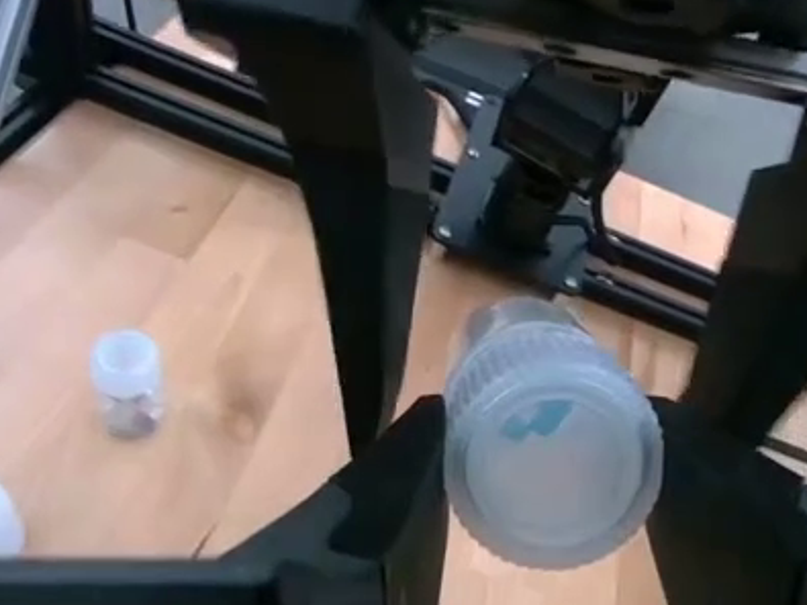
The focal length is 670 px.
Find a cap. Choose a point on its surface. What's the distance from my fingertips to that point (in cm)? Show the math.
Where the fingertips would meet: pixel (540, 442), depth ≈ 10.9 cm
Cap: pixel (552, 462), depth ≈ 9.6 cm
Forward = object depth − fingertip depth = 9.6 − 10.9 = -1.3 cm
Right of the fingertips ≈ 0.1 cm
Down from the fingertips ≈ 0.1 cm
Distance = √(forward² + right² + down²) = √((-1.3)² + 0.1² + 0.1²) = 1.3 cm
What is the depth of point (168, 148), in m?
0.522
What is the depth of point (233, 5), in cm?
9.0
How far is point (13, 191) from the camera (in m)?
0.451
